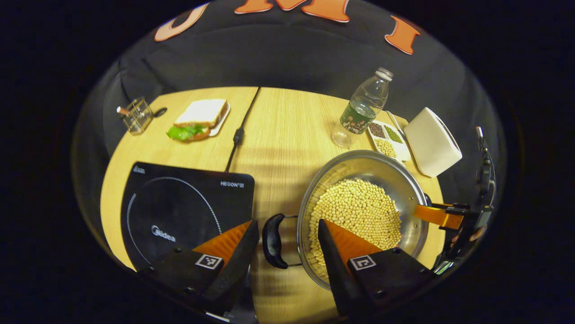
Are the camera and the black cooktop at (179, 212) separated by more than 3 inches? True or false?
True
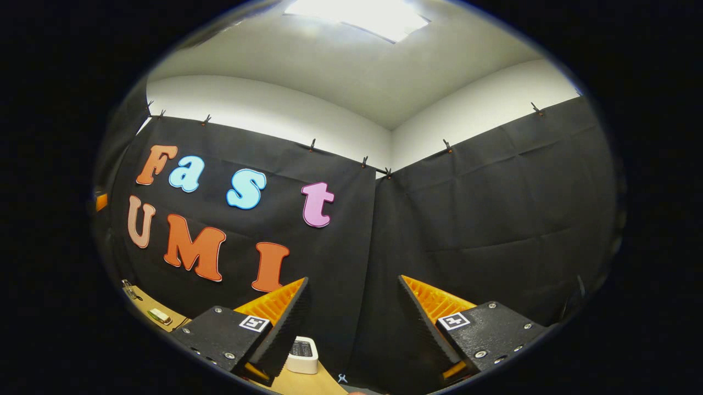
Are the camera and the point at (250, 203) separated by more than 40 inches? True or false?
False
